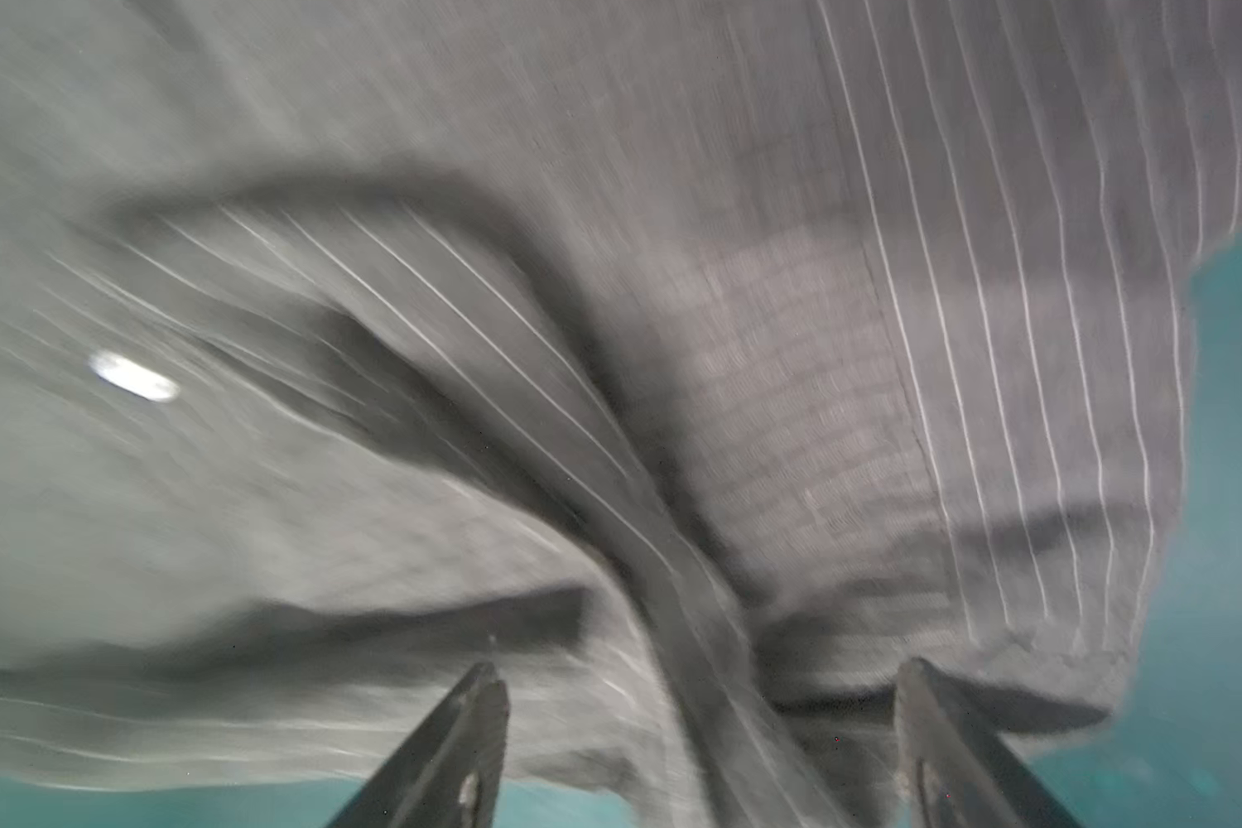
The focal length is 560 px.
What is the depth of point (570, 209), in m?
0.172
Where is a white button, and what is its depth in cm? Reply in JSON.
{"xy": [122, 373], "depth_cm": 19.9}
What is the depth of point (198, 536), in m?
0.230
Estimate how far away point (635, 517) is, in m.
0.187
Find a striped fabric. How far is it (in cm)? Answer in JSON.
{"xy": [642, 248], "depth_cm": 17.4}
